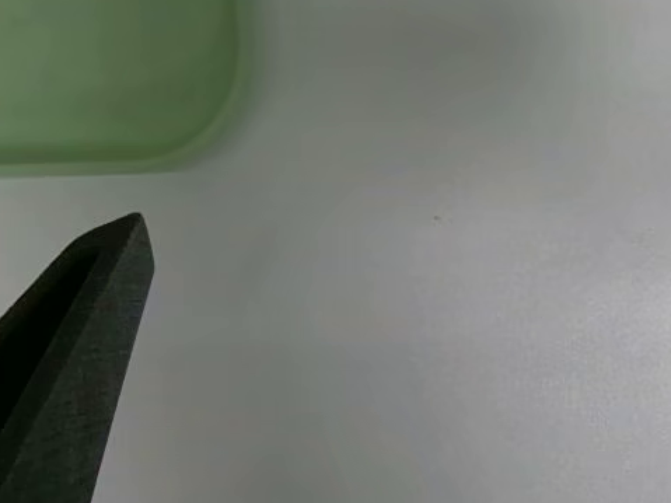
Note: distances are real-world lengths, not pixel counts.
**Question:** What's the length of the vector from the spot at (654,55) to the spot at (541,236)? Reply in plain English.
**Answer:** As the crow flies, the spot at (654,55) to the spot at (541,236) is 5.7cm.

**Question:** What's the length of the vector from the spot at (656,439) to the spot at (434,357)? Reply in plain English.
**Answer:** As the crow flies, the spot at (656,439) to the spot at (434,357) is 7.0cm.

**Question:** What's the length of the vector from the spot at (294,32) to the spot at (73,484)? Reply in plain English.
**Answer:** As the crow flies, the spot at (294,32) to the spot at (73,484) is 18.1cm.

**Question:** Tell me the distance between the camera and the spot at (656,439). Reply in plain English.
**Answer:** In this image, the depth of the spot at (656,439) is roughly 25.9cm.

